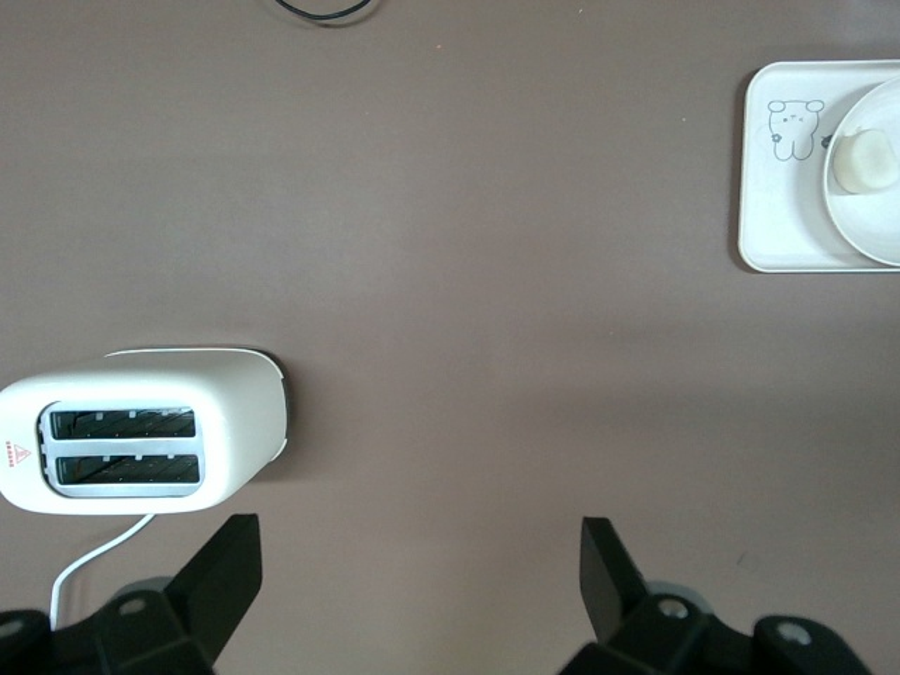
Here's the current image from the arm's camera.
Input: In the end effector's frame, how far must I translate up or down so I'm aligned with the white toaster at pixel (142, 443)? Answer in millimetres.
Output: 58 down
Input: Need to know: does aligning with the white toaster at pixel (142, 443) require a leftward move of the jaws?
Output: Yep.
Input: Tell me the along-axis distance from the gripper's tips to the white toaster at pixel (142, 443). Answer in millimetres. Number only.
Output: 324
